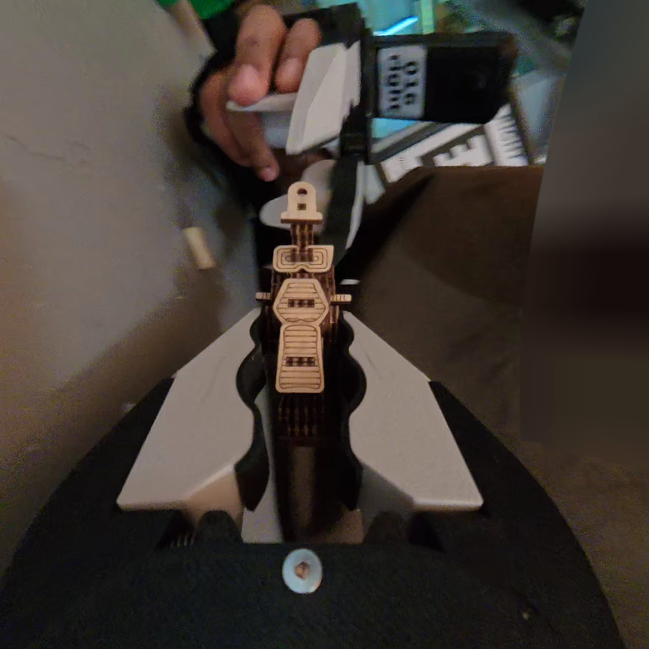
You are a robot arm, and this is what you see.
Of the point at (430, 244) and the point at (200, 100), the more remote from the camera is the point at (430, 244).
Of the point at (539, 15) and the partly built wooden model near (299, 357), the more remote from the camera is the point at (539, 15).
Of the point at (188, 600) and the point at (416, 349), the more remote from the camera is the point at (416, 349).
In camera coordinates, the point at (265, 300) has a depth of 0.133 m.
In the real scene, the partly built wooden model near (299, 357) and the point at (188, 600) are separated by 0.069 m, point to point.
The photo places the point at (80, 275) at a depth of 0.122 m.
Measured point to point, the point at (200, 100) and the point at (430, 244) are 0.198 m apart.
